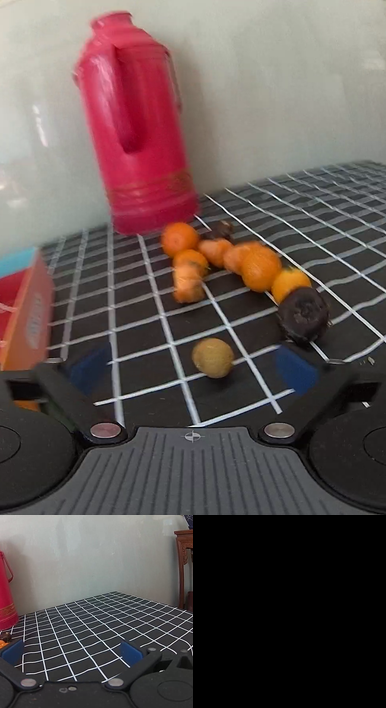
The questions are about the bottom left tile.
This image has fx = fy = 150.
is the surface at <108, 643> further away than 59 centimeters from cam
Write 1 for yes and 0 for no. 0
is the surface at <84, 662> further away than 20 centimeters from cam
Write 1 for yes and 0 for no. 1
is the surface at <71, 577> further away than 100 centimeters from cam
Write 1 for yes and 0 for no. 0
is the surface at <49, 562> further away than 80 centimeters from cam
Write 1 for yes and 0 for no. 0
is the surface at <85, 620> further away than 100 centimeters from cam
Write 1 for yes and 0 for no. 0
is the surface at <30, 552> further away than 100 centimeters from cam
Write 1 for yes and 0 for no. 0
